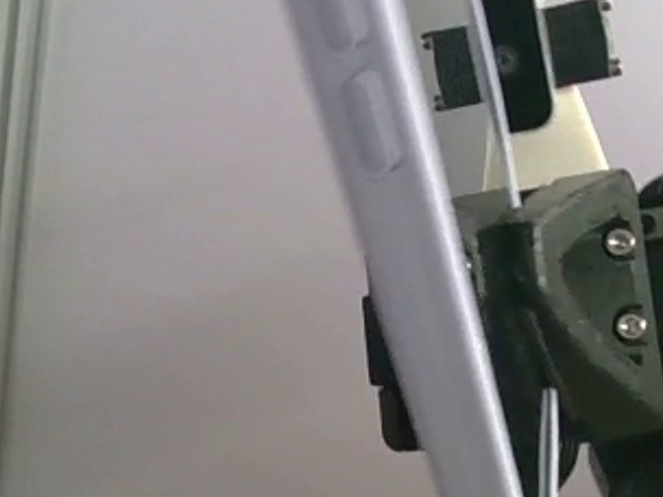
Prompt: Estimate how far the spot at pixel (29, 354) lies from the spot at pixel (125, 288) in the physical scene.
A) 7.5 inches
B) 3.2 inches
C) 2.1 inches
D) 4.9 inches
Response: D

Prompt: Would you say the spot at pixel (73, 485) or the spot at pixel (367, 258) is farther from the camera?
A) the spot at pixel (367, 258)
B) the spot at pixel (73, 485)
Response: B

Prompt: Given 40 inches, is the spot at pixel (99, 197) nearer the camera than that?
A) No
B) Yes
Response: B

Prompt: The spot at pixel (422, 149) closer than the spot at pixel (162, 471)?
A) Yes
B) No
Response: A

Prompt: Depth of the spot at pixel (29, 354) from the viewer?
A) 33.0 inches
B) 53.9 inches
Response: A

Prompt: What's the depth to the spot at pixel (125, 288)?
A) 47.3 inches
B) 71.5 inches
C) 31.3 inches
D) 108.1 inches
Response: C

